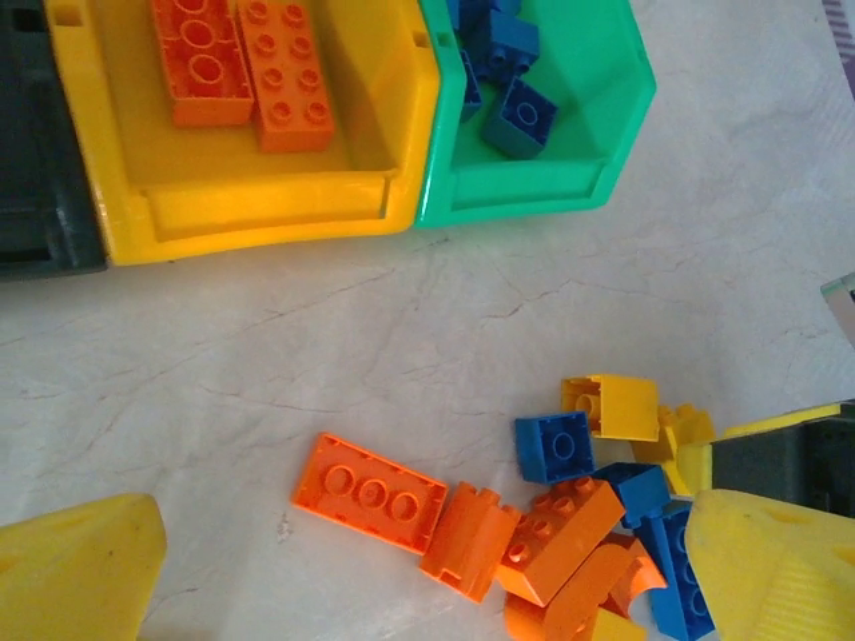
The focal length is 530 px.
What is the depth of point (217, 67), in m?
0.218
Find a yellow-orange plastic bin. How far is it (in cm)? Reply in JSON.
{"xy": [267, 214], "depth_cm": 20.0}
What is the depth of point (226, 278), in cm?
22.7
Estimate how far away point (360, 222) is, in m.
0.219
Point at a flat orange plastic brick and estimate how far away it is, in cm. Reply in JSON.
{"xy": [368, 490], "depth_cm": 22.7}
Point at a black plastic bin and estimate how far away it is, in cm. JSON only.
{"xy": [40, 200], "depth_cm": 16.3}
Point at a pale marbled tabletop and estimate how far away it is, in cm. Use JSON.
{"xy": [267, 347], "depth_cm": 22.9}
